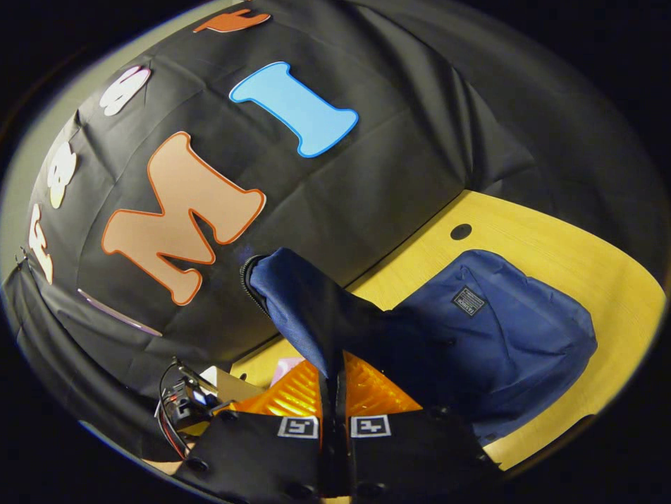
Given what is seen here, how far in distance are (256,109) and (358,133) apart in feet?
0.78

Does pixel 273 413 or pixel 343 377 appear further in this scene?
pixel 343 377

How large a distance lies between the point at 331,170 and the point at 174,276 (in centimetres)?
46.9

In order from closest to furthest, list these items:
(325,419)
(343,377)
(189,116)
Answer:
(325,419) → (343,377) → (189,116)

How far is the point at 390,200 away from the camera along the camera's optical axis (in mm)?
527

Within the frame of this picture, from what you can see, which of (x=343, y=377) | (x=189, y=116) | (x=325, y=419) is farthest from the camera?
(x=189, y=116)

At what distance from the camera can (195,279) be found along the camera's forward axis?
0.47 m

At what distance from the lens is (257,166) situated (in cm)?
42.2

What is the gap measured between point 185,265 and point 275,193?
0.944 feet

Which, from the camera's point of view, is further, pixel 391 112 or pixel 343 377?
pixel 391 112

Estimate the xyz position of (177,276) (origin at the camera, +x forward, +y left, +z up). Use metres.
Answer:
(0.450, 0.384, -0.065)

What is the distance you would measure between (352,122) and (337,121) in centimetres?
3.4

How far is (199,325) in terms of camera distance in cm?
52.0

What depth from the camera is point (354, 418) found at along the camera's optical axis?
2.46 inches

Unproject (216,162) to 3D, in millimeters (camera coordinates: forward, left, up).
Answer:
(396, 251, 218)

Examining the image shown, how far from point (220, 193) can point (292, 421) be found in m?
0.47

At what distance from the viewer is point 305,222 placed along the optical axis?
0.49m

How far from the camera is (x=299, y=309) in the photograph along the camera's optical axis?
0.13 m

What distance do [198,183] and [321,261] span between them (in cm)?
35.5

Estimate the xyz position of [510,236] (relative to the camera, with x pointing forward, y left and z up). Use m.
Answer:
(0.374, -0.373, 0.041)

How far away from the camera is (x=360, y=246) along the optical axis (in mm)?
556

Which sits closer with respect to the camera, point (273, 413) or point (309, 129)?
point (273, 413)

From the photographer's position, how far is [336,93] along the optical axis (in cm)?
39.3
